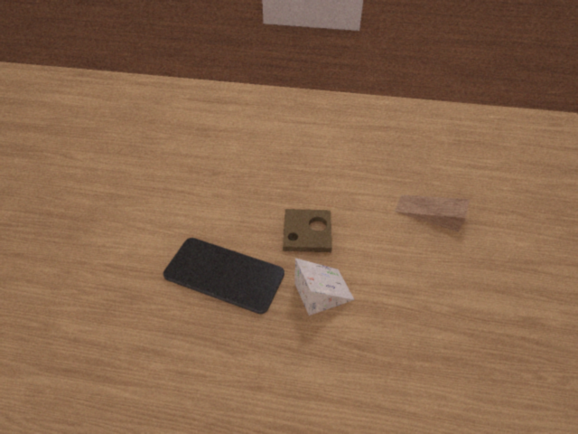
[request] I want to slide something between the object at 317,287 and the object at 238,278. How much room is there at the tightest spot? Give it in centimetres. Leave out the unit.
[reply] 1.8
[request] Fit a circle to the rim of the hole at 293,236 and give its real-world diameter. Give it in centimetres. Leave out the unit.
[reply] 1.5
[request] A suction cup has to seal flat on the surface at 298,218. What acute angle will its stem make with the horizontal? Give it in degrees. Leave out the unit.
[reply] 90
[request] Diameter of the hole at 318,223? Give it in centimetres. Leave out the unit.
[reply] 2.8
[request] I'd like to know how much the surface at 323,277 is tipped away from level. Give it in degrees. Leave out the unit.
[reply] 43
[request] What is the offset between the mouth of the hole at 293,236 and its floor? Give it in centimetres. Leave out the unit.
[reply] 0.9
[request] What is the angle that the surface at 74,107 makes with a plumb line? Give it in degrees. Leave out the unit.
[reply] 90
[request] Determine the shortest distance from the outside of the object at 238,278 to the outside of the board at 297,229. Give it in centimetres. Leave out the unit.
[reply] 3.0
